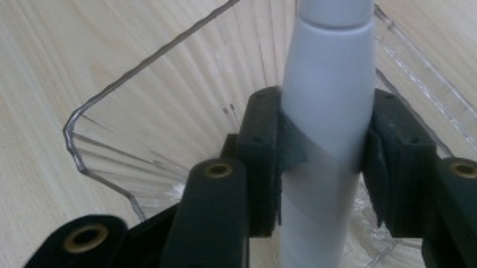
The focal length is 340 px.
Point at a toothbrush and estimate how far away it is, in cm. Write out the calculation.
Position in the image: (329, 71)
Edge pixels: (283, 89), (373, 92)
Span in pixels = √((373 − 283)² + (92 − 89)²) = 90 px
Physical span ≈ 2.3 cm
Depth = focal length × physical span ÷ span in pixels = 340 × 2.3 ÷ 90 = 8.7 cm
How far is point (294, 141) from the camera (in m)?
0.092
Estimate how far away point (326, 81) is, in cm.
8.2
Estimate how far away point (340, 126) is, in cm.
8.7
